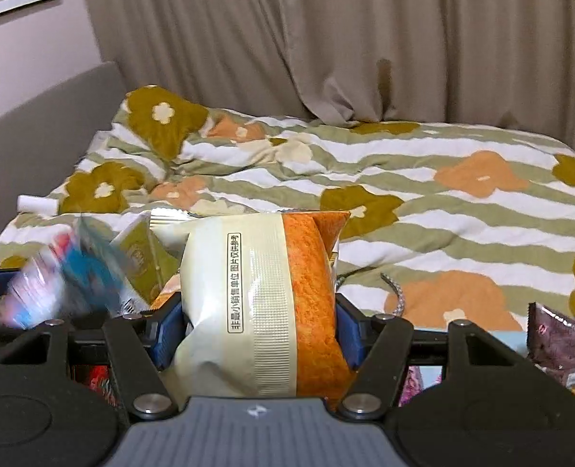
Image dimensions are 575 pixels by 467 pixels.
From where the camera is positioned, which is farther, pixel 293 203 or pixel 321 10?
pixel 321 10

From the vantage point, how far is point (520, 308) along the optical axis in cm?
56.9

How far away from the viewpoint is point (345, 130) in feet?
3.80

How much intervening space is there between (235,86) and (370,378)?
1531mm

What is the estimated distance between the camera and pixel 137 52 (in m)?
1.36

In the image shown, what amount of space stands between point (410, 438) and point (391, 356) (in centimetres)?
2.8

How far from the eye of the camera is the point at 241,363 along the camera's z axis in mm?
102

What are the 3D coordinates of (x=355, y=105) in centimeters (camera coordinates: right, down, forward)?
(26.1, -47.2, 125.7)

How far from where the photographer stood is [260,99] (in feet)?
4.71

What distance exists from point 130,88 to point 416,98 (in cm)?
127.0

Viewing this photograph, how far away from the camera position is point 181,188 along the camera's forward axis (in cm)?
107.1

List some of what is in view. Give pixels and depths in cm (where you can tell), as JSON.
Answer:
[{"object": "grey headboard", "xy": [10, 151], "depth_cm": 92.4}, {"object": "brown pack", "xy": [565, 347]}]

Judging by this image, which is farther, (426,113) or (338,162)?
(426,113)

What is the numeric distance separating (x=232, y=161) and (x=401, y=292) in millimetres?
677

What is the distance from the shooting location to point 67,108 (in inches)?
45.14

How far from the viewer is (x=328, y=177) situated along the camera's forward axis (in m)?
1.01

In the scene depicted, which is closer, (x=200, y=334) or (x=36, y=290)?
(x=200, y=334)

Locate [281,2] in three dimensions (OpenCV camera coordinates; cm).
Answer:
(-0.2, -78.2, 103.1)
